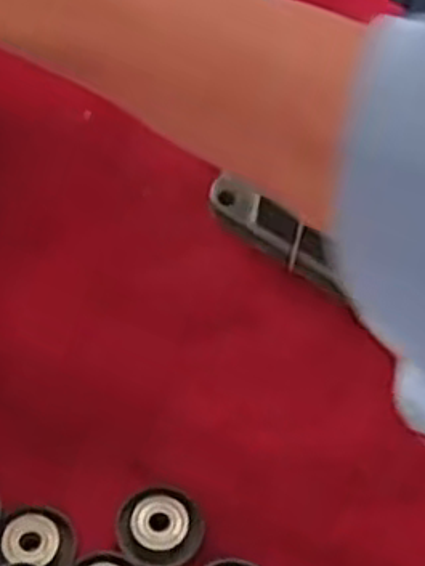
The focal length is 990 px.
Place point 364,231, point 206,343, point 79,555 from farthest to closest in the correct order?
point 206,343 → point 79,555 → point 364,231

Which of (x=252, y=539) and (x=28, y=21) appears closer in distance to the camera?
(x=28, y=21)

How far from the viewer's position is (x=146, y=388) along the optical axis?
16.77 inches

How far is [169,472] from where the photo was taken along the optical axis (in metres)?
0.398

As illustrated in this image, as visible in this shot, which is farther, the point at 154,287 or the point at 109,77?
the point at 154,287

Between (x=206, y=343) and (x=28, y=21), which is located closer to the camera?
(x=28, y=21)

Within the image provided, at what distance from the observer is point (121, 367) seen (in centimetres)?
43.1

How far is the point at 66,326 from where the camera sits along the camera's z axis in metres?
0.439

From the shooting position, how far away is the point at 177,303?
453 millimetres

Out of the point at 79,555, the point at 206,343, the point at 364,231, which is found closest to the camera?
the point at 364,231

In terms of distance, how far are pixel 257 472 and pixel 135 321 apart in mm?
94

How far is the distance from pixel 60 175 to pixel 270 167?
0.650ft

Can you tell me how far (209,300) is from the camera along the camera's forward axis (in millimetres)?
452

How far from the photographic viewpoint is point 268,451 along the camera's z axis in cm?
40.1

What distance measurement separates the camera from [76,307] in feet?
1.465

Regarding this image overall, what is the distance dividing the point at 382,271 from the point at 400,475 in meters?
0.132

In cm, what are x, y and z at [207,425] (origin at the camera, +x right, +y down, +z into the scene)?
(-0.2, 6.0, 41.2)

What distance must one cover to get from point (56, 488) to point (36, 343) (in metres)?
0.069

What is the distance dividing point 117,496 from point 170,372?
0.064 m

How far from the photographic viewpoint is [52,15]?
28.1 cm

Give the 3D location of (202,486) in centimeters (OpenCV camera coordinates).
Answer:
(-0.4, 8.1, 39.2)

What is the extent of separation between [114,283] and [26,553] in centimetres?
14.0

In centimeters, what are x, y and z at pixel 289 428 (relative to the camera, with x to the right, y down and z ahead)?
(3.2, 6.0, 40.7)
